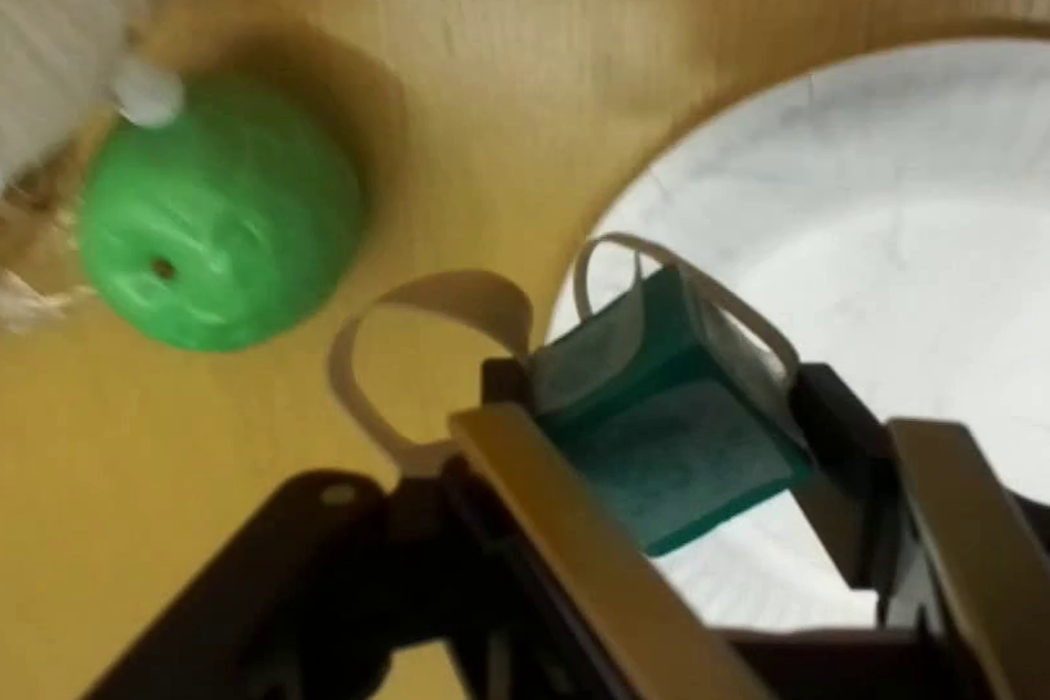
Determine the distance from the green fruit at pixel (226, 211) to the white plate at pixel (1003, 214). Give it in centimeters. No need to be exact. 21
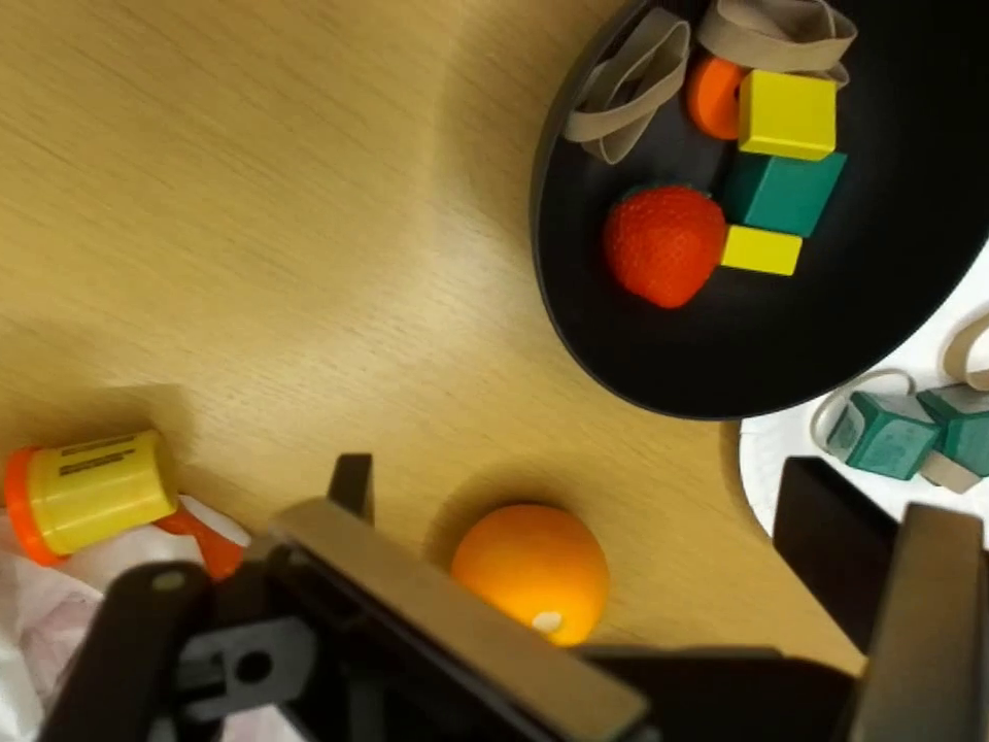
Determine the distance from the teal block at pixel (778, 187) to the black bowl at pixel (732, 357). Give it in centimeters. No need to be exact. 7
